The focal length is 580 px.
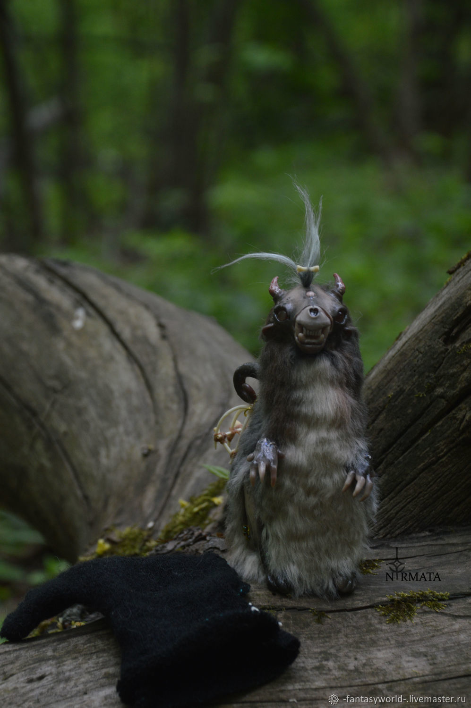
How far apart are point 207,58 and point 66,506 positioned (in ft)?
22.4

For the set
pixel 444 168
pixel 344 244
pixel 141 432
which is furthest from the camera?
pixel 444 168

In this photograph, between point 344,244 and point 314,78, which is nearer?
point 344,244

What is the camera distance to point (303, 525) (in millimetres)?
1808

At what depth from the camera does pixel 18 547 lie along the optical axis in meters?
5.16

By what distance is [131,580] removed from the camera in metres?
1.87

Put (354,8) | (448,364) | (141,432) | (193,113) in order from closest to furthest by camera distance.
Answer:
1. (448,364)
2. (141,432)
3. (193,113)
4. (354,8)

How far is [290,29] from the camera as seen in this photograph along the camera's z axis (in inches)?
475

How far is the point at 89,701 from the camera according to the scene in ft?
5.11

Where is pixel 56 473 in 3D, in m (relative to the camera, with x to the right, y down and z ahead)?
(-1.04, 0.70, 3.39)

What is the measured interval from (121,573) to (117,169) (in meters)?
19.7

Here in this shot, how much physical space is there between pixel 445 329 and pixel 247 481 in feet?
3.18

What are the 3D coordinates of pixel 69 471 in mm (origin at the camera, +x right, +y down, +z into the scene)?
(-948, 672, 3305)

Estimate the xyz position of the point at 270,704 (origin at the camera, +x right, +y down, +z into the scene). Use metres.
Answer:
(0.09, 0.93, 1.54)

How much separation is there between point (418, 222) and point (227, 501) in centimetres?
599

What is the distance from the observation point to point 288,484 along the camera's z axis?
1.78 meters

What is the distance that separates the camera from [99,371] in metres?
3.49

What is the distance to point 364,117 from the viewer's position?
10438mm

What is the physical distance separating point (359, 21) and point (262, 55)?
5.69 m

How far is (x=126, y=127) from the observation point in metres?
13.4

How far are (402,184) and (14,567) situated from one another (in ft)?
24.6

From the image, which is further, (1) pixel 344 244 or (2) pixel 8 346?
(1) pixel 344 244

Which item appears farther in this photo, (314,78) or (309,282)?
(314,78)
